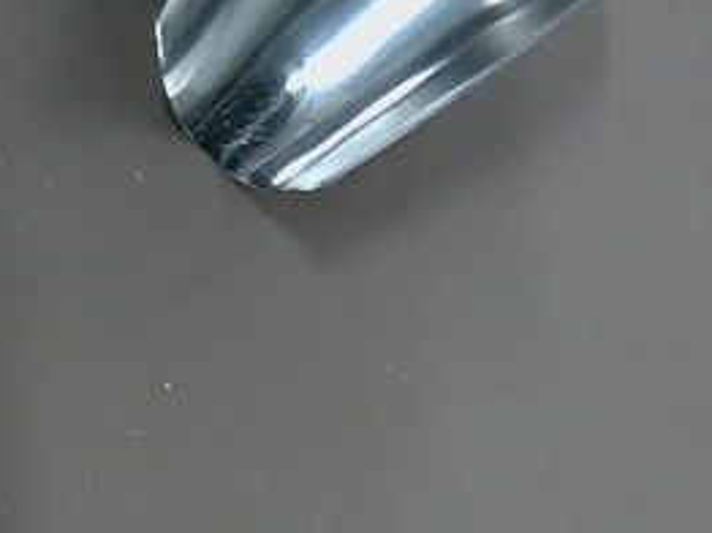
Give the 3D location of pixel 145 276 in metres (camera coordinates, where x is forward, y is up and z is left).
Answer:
(0.368, -0.003, 0.062)

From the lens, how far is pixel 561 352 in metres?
0.380

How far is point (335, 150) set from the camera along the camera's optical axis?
14.22 inches

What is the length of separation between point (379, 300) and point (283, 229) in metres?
0.035

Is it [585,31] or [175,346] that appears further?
[585,31]

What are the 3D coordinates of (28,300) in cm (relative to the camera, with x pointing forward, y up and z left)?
(36.3, -1.0, 9.6)

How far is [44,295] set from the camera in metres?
0.364

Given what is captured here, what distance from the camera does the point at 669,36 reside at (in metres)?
0.396

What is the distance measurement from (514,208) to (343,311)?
0.195ft

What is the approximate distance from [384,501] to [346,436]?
0.073 feet

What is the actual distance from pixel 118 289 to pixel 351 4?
0.345 ft

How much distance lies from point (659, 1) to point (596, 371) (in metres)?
0.113

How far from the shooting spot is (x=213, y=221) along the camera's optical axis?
373 millimetres

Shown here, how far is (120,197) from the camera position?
0.370m

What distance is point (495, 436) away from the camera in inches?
14.74

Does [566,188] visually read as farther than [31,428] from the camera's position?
Yes

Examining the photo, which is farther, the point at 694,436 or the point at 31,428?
the point at 694,436

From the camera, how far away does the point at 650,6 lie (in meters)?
0.396

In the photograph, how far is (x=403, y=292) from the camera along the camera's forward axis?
37.7 cm

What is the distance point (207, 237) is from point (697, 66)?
155 millimetres

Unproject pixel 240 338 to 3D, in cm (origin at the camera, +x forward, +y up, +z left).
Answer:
(36.9, -2.1, 3.4)
